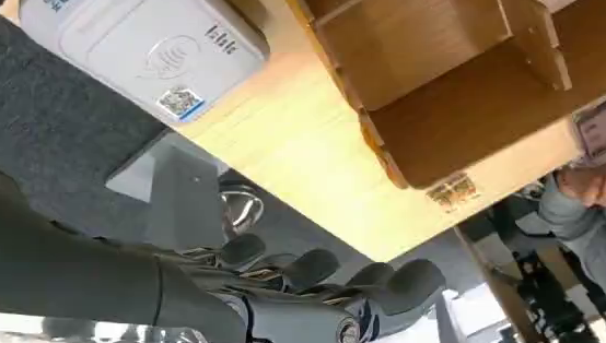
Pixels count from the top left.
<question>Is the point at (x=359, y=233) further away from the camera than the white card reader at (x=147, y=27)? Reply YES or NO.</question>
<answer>YES</answer>
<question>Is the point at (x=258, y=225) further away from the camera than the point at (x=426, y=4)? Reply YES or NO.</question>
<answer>YES</answer>
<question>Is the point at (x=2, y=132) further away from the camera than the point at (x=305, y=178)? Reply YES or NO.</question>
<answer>YES</answer>
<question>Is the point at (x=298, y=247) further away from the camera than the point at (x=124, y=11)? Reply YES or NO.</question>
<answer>YES</answer>
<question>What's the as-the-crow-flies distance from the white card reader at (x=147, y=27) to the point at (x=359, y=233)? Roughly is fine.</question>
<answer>42 cm</answer>
